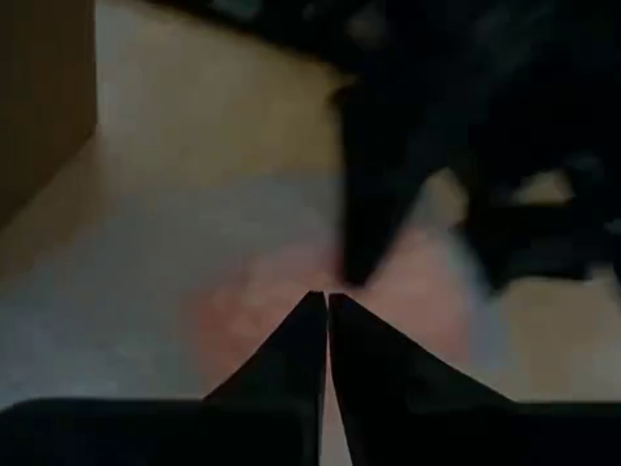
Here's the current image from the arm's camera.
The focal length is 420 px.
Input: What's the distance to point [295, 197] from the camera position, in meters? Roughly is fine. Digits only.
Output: 0.32
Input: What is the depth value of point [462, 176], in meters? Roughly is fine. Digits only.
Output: 0.22
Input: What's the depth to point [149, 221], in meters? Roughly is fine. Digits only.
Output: 0.25
